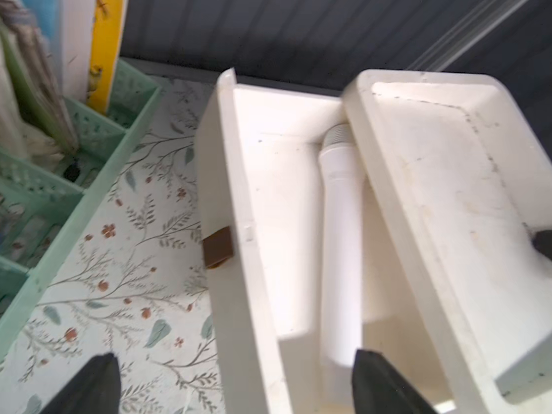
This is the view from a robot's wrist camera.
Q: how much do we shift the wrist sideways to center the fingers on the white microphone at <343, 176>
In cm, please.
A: 10 cm right
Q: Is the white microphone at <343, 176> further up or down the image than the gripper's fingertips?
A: up
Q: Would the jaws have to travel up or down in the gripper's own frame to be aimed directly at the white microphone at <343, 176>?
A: down
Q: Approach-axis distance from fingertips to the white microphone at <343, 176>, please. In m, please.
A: approximately 0.22 m
